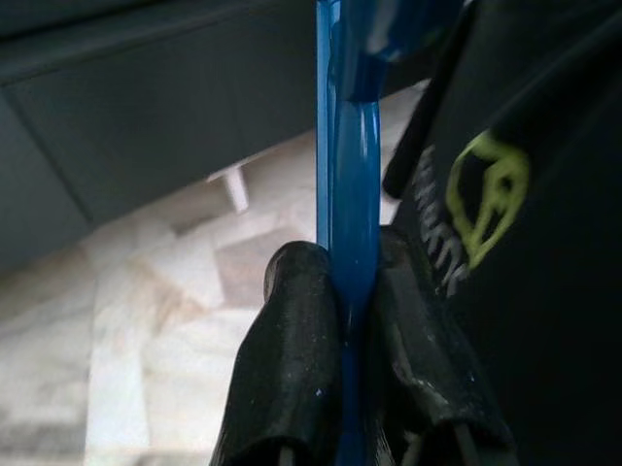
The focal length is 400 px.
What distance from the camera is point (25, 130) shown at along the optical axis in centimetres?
72.8

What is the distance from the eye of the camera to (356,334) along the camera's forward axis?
76 millimetres

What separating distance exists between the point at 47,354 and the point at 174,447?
15.79 inches

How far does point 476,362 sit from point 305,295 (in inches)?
1.16

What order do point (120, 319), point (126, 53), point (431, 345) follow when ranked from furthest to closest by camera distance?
point (120, 319), point (126, 53), point (431, 345)

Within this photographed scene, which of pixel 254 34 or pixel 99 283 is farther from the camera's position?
pixel 99 283

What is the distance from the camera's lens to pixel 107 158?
82.6cm

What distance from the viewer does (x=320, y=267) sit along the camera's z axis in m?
0.079

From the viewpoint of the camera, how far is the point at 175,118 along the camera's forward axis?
0.853m

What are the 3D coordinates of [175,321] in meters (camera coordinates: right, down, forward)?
(-0.333, 0.214, 0.952)

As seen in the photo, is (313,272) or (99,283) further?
(99,283)

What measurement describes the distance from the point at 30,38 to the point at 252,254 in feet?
2.183

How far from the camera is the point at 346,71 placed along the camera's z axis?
0.219ft

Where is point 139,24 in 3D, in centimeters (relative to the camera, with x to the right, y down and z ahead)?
(-35.2, -41.9, 79.5)

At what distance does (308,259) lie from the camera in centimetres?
8.0

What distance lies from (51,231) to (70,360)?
0.986 feet

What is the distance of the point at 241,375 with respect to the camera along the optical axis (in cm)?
6.0

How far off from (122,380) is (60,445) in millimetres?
152

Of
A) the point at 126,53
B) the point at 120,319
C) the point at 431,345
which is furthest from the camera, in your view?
the point at 120,319

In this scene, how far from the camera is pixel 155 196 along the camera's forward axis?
0.926 metres

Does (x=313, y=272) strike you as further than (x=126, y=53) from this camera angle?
No

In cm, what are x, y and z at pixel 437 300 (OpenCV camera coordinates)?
(2.2, 1.2, 7.0)
